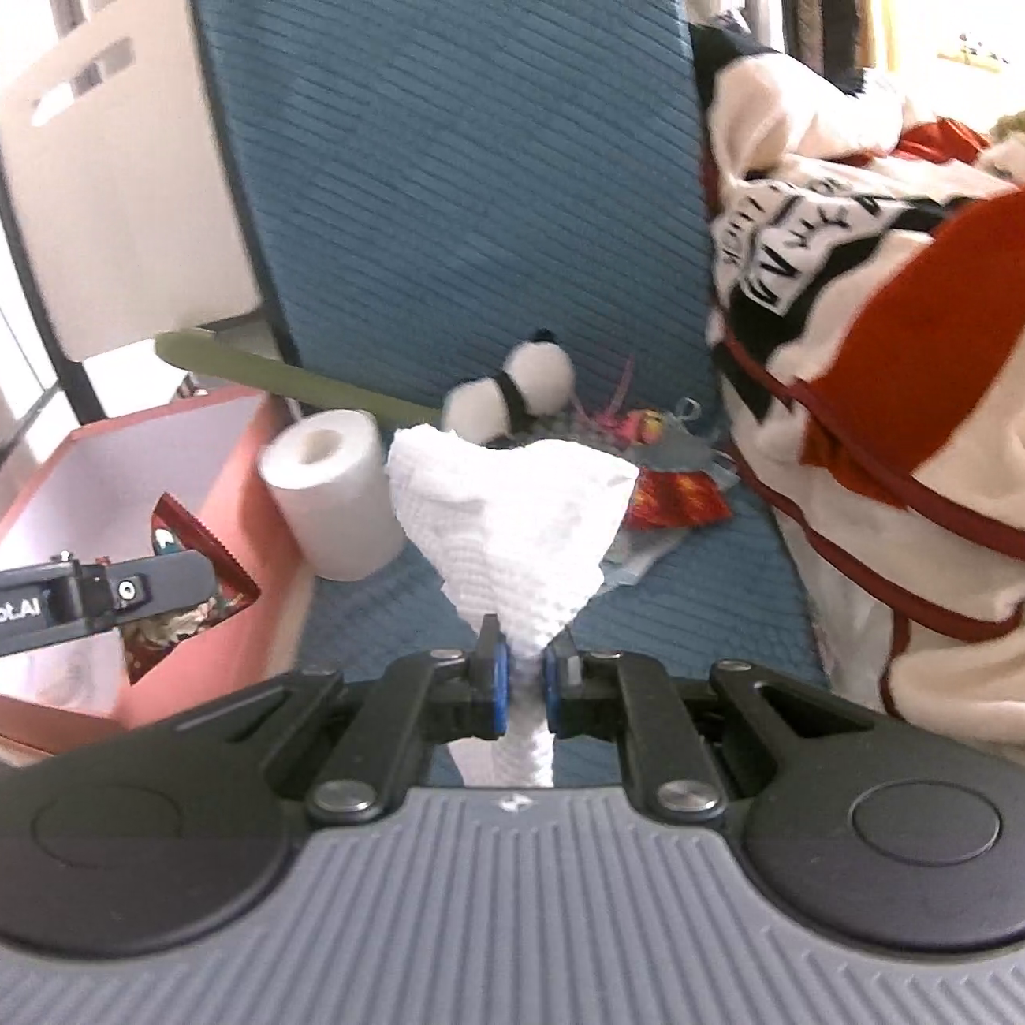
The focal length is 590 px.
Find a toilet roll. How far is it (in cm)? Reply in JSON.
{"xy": [322, 467], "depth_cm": 40.3}
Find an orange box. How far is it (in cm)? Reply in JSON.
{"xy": [90, 500], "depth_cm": 55.0}
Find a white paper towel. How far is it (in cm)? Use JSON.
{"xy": [515, 528], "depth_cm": 13.6}
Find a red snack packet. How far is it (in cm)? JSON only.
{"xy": [151, 639], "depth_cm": 17.0}
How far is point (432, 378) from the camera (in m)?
0.493
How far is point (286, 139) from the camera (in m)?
0.362
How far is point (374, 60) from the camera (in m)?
0.332
